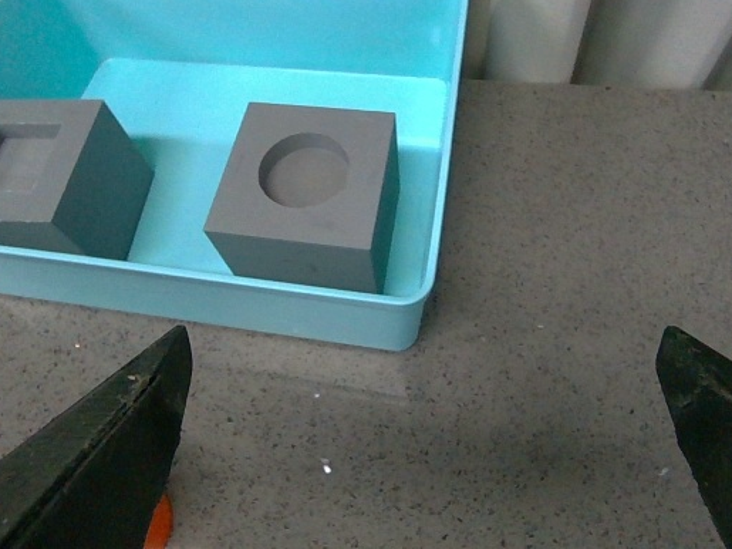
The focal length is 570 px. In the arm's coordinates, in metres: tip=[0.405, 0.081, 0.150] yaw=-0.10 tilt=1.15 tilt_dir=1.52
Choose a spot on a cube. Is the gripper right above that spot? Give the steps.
Cube: pixel (33, 172)
Where the gripper would land: (430, 523)
Offset right in the image ≈ -0.229 m
Offset up in the image ≈ 0.178 m
Image right, in the arm's axes = (cos(yaw), sin(yaw)) = (cos(-0.10), sin(-0.10)) = (0.995, -0.100)
Image up, in the arm's axes = (-sin(yaw), cos(yaw)) = (0.100, 0.995)
Move = offset right × image right + offset up × image up = -0.229 × (0.995, -0.100) + 0.178 × (0.100, 0.995) = (-0.210, 0.200) m
New position = tip + move = (0.405, 0.081) + (-0.210, 0.200) = (0.195, 0.281) m
Length of the move = √((-0.210)² + 0.200²) = 0.290 m
Lined up (within 0.02 m)? 0.290 ≥ 0.02, so no
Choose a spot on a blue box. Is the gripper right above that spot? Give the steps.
Blue box: pixel (178, 37)
Where the gripper would land: (430, 523)
Offset right in the image ≈ -0.182 m
Offset up in the image ≈ 0.338 m
Image right, in the arm's axes = (cos(yaw), sin(yaw)) = (cos(-0.10), sin(-0.10)) = (0.995, -0.100)
Image up, in the arm's axes = (-sin(yaw), cos(yaw)) = (0.100, 0.995)
Move = offset right × image right + offset up × image up = -0.182 × (0.995, -0.100) + 0.338 × (0.100, 0.995) = (-0.147, 0.355) m
New position = tip + move = (0.405, 0.081) + (-0.147, 0.355) = (0.258, 0.436) m
Length of the move = √((-0.147)² + 0.355²) = 0.384 m
Lined up (within 0.02 m)? 0.384 ≥ 0.02, so no
